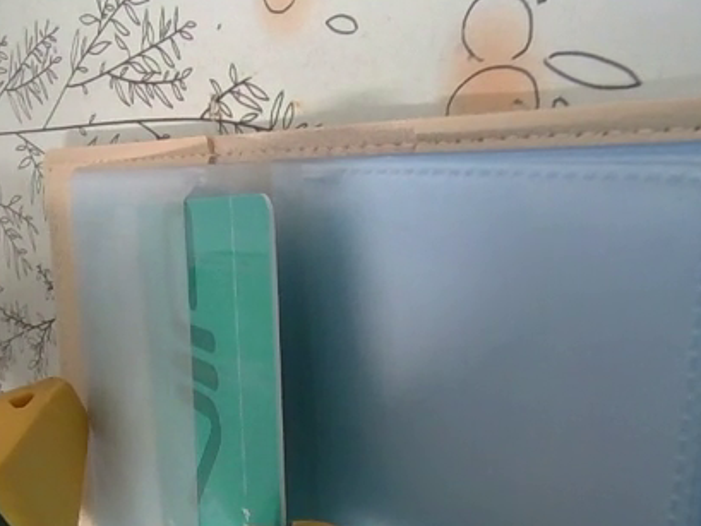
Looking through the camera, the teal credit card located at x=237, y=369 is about 3.9 inches away.
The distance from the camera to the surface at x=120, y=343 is 5.5 inches.
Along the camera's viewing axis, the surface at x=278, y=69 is 4.5 inches out.
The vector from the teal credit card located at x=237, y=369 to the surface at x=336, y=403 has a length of 0.7 inches.
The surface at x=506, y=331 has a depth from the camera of 3.4 inches.
